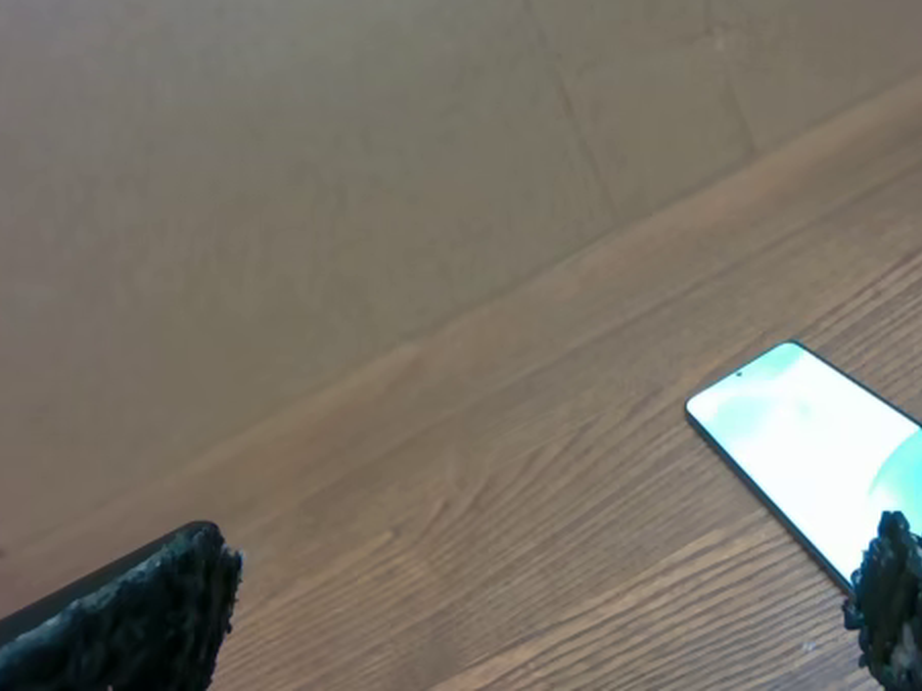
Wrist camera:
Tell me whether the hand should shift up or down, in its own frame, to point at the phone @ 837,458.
down

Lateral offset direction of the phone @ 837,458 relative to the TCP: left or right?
right

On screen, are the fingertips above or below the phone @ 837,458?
below

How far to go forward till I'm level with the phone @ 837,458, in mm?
about 169 millimetres

